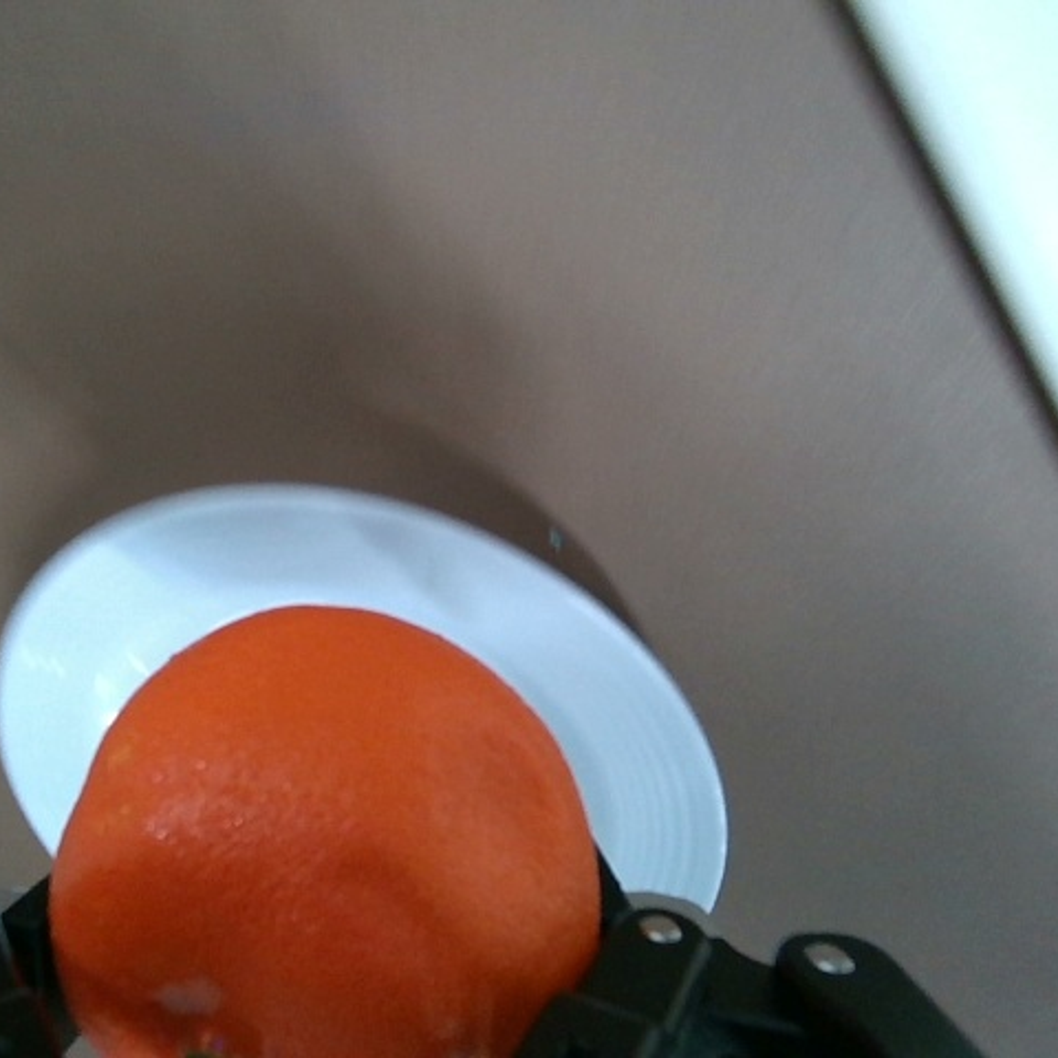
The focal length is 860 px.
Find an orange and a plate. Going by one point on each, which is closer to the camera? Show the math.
Orange: pixel (327, 854), depth: about 9.9 cm
Plate: pixel (186, 563), depth: about 23.2 cm
Comparison: 9.9 < 23.2
Answer: orange
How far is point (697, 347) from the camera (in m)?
0.20
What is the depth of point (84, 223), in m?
0.21
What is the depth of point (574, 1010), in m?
0.09
